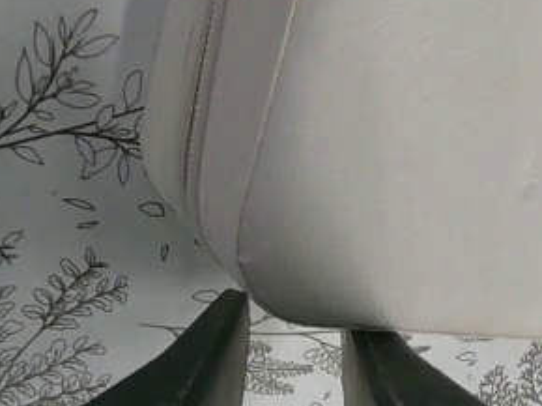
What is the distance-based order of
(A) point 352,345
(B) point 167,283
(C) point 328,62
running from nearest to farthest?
(C) point 328,62 → (A) point 352,345 → (B) point 167,283

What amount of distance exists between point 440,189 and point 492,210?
11 millimetres

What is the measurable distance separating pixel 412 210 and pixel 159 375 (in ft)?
0.147

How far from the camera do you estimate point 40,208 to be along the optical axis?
0.446 ft

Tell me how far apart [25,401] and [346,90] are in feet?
0.305

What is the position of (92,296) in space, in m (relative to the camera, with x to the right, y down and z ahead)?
(-0.035, 0.019, 0.145)

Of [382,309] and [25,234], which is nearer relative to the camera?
[382,309]

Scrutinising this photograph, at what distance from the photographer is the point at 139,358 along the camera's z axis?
0.504ft

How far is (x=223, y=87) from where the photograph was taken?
0.107 metres

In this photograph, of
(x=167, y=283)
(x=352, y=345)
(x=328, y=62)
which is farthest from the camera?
(x=167, y=283)

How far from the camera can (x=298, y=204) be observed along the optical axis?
0.106 meters

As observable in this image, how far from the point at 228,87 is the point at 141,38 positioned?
0.115ft

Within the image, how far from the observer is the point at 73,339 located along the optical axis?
14.7 cm

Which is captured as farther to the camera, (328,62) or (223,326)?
(223,326)

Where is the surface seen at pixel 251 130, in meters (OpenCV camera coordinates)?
(-0.003, -0.010, 0.103)

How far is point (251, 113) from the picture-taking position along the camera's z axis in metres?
0.103

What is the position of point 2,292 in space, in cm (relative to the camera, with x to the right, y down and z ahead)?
(-5.0, 1.7, 13.8)

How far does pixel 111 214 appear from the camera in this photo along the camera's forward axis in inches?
5.57

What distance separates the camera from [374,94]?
0.103 m

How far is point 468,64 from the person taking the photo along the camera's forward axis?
0.107 m

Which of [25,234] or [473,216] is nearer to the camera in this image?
[473,216]

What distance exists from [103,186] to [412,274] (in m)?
0.061
